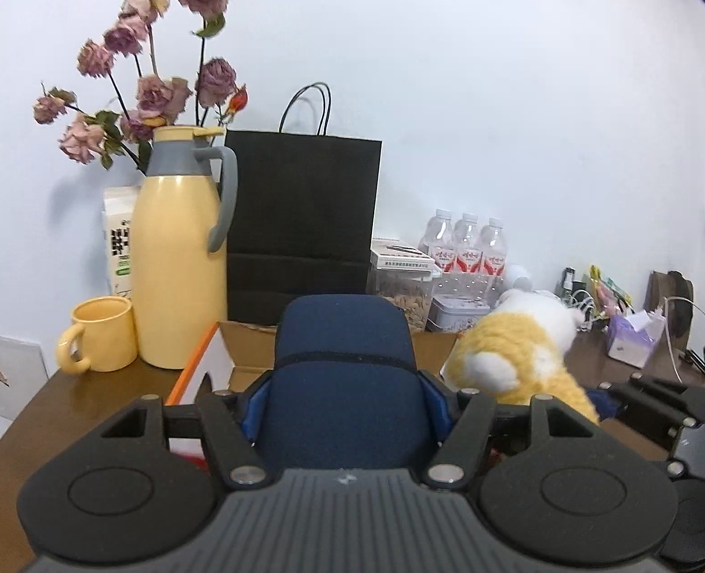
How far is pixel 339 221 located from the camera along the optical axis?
0.530 meters

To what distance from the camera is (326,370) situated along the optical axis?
124mm

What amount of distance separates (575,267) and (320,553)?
0.953 metres

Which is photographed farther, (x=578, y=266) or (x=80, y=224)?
(x=578, y=266)

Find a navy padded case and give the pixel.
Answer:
[345, 352]

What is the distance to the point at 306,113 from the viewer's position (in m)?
0.571

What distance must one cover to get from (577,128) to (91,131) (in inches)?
39.83

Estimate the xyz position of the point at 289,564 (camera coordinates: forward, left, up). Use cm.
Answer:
(3.6, 0.9, -4.0)

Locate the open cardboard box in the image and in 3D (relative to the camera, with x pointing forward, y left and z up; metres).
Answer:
[253, 348], at (0.414, 0.127, -0.078)

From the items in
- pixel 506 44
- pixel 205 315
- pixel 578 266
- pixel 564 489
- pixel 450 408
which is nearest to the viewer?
pixel 564 489

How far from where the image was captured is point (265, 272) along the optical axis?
537 millimetres

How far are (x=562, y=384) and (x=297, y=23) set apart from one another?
0.703 m

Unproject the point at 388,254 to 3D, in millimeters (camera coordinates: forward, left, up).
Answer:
(521, -56, 49)

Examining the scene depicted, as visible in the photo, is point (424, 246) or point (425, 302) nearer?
point (425, 302)

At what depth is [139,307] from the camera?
377 mm

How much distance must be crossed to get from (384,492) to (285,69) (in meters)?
0.672

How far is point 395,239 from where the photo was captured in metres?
0.674

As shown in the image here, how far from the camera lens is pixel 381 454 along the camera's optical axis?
0.328 ft

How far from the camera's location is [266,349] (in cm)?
41.7
